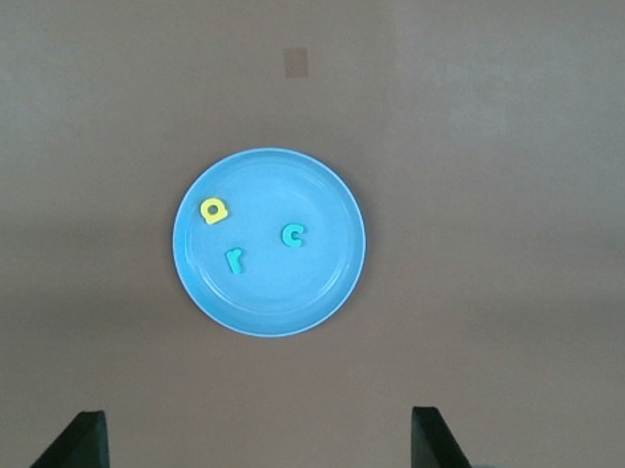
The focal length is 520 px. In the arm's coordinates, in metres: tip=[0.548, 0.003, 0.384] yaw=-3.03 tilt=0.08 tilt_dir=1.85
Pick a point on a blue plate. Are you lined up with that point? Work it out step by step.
Blue plate: pixel (269, 228)
Going straight down, the gripper lands at: (280, 225)
Gap right in the picture ≈ -0.012 m
Gap up in the picture ≈ -0.002 m
Picture right, in the arm's axes = (cos(yaw), sin(yaw)) = (cos(-3.03), sin(-3.03)) = (-0.994, -0.111)
Picture up, in the arm's axes = (-sin(yaw), cos(yaw)) = (0.111, -0.994)
Move = gap right × picture right + gap up × picture up = -0.012 × (-0.994, -0.111) + (-0.002) × (0.111, -0.994) = (0.012, 0.003) m
Goal = tip + move = (0.548, 0.003) + (0.012, 0.003) = (0.560, 0.006) m
Distance to move = √(0.012² + 0.003²) = 0.012 m
Lined up (within 0.02 m)? 0.012 < 0.02, so yes
